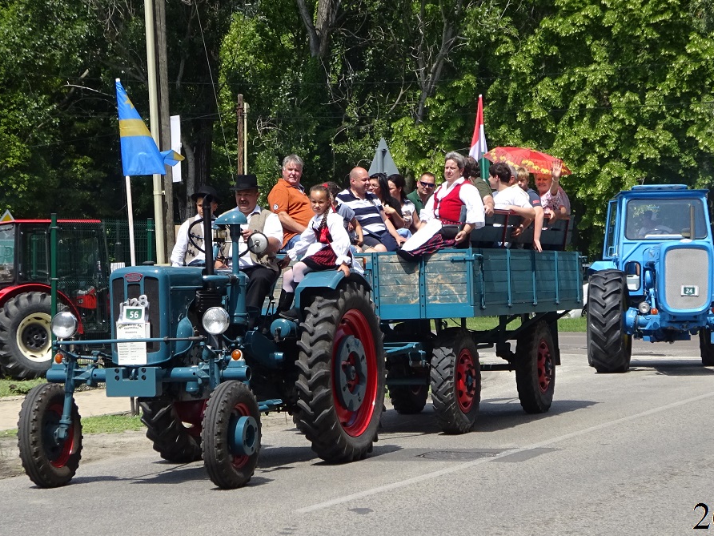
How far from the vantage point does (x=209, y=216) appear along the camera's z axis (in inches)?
351

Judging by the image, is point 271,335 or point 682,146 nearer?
point 271,335

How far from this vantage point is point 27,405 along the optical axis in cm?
824

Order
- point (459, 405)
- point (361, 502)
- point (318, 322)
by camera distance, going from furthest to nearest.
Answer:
point (459, 405) > point (318, 322) > point (361, 502)

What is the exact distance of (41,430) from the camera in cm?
827

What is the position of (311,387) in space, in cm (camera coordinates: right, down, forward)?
(-34, 91, 910)

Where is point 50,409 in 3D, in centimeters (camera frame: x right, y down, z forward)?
(-217, 100, 844)

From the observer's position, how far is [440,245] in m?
11.3

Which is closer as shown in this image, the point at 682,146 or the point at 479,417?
the point at 479,417

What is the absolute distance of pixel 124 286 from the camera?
8.72m

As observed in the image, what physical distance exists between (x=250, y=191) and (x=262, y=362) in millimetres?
1613

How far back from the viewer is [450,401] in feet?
36.0

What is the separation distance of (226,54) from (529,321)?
133ft

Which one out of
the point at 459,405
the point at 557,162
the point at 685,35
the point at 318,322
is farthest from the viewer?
the point at 685,35

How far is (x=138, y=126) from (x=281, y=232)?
5924mm

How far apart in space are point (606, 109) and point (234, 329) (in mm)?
29977

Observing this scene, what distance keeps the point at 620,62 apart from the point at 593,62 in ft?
2.68

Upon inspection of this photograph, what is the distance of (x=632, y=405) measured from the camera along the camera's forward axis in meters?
13.5

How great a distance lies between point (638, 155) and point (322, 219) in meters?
28.0

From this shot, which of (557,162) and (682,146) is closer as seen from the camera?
(557,162)

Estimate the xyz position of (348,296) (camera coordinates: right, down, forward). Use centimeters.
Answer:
(-7, 23, 970)

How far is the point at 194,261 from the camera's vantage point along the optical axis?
9765mm

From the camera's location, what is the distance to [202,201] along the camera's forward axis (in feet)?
29.8
